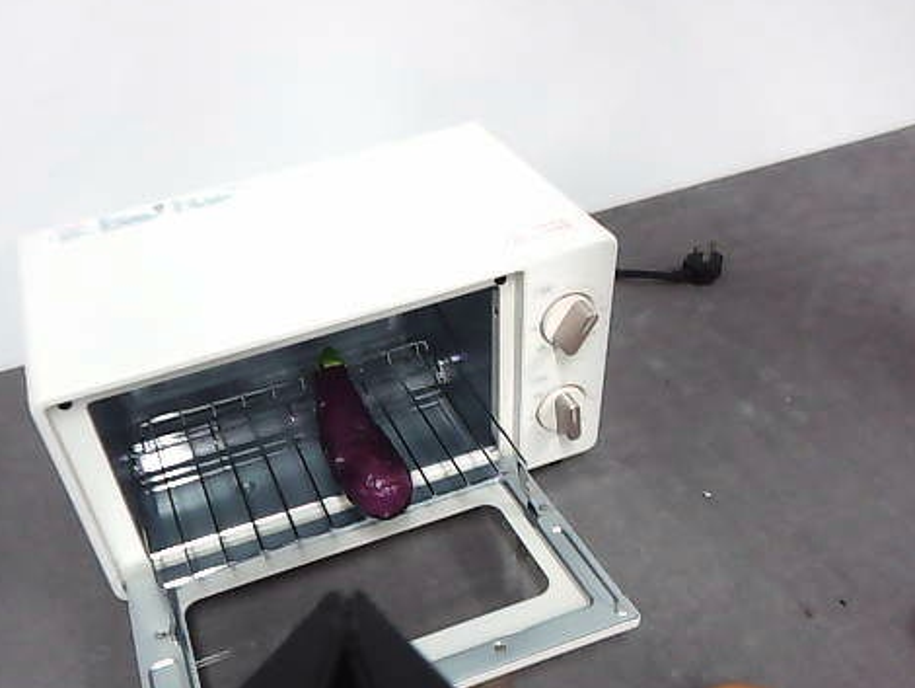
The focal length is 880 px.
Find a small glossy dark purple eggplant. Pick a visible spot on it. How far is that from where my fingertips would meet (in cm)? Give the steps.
Where the fingertips would meet: at (351, 656), depth ≈ 12.3 cm
Small glossy dark purple eggplant: at (363, 445), depth ≈ 55.5 cm
Ahead = object depth - fingertip depth = 55.5 - 12.3 = 43.2 cm
Right of the fingertips ≈ 1.1 cm
Down from the fingertips ≈ -2.9 cm
Total distance = √(ahead² + right² + down²) = √(43.2² + 1.1² + (-2.9)²) = 43.3 cm
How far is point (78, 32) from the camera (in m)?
0.717
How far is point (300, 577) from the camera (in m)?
0.636
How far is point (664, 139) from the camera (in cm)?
94.6
